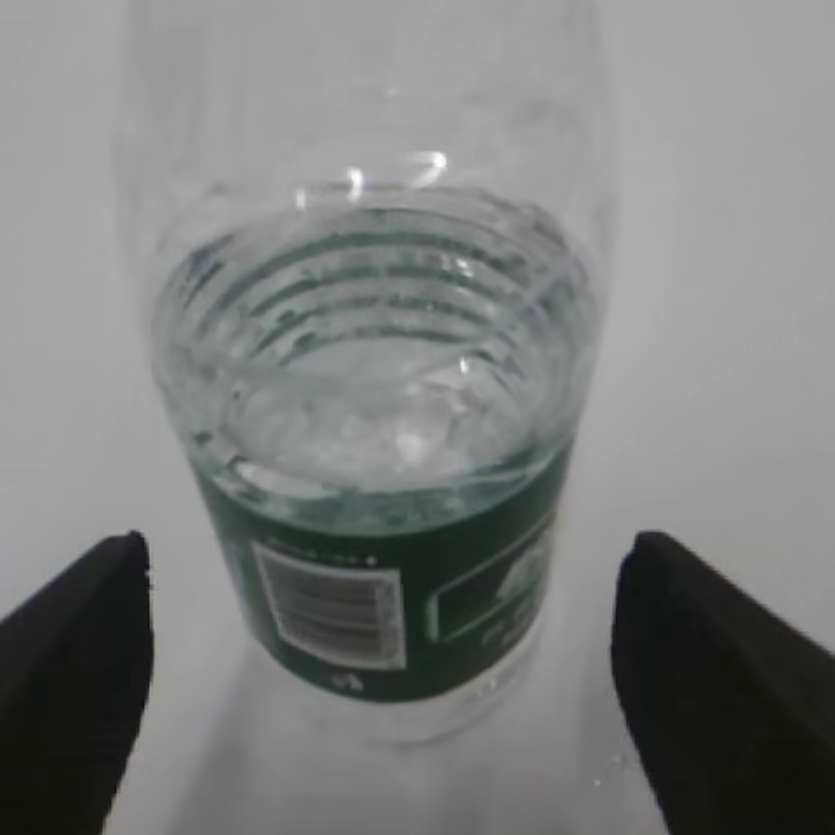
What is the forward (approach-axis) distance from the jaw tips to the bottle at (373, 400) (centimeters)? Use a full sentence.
The bottle at (373, 400) lies ahead of the gripper tips, along the gripper axis, by 10.4 cm.
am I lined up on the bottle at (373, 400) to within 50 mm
yep
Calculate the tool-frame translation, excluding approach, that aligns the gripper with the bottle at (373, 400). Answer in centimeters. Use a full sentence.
To line the gripper up with the bottle at (373, 400) in its own frame, it should move 0.1 cm to the right and 2.3 cm down.
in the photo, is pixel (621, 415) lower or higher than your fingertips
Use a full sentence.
Pixel (621, 415) is higher in the photo.
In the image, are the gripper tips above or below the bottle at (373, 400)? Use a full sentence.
In the image, the gripper tips are below the bottle at (373, 400).
